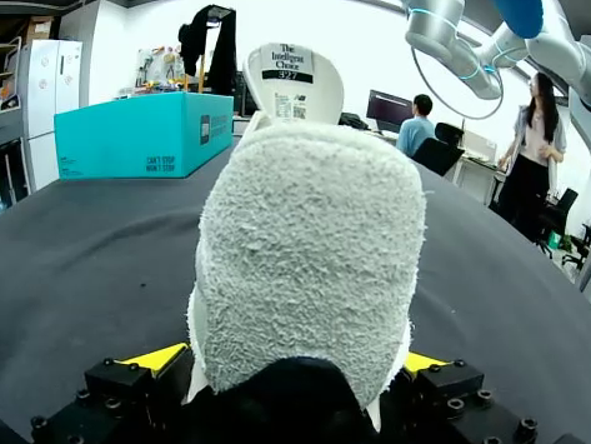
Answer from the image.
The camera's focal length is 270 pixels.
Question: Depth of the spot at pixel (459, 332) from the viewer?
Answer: Around 15.6 cm

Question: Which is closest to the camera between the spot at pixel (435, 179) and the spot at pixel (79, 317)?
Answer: The spot at pixel (79, 317)

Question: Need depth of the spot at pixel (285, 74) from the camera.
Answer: Around 15.3 cm

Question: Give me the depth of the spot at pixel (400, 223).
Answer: Around 5.4 cm

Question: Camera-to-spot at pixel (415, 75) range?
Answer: Around 271.0 cm

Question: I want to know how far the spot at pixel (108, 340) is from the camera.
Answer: Around 11.4 cm

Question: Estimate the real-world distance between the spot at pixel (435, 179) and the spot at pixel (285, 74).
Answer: Around 67.2 cm

